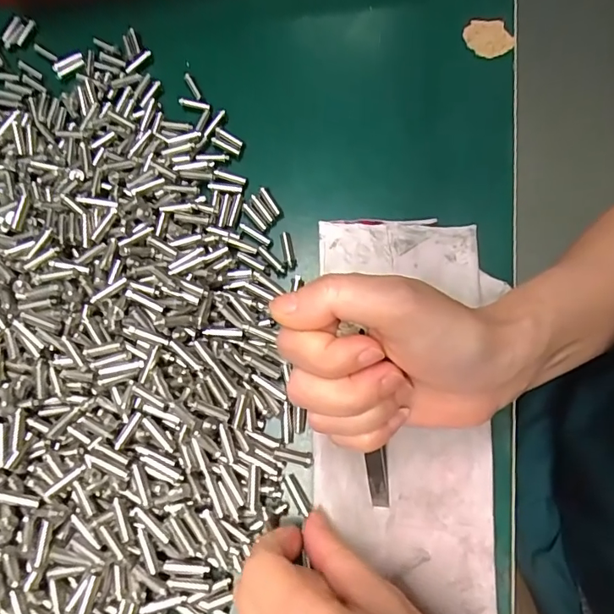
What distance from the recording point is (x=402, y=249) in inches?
10.76

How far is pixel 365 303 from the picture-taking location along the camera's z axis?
180mm

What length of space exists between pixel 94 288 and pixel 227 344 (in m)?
0.074

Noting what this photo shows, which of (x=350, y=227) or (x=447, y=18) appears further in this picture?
(x=447, y=18)

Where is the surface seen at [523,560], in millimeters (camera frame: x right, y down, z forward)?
(154, 180, 348)

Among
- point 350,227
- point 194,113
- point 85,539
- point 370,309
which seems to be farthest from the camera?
point 194,113

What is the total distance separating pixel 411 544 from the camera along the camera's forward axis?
0.234m

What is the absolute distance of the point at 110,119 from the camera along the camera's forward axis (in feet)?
1.002

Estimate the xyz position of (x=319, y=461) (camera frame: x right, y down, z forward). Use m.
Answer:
(0.006, 0.077, 0.244)

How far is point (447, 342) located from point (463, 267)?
10.2 centimetres

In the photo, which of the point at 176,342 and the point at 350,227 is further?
the point at 350,227

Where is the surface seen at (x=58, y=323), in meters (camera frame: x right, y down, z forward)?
(-0.124, 0.008, 0.246)

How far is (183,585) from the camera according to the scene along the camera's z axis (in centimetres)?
22.8

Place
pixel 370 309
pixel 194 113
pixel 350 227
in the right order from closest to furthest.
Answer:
pixel 370 309, pixel 350 227, pixel 194 113

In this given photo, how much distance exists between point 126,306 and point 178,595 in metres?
0.141

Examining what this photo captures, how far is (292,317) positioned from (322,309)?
1.3 centimetres

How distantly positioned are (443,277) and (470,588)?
15.2cm

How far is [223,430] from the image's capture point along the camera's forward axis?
9.49 inches

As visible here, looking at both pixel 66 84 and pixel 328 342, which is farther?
pixel 66 84

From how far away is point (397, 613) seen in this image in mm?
187

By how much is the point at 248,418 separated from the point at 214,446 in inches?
0.83

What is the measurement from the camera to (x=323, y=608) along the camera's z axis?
17.1 centimetres

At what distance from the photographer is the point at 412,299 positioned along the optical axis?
177mm
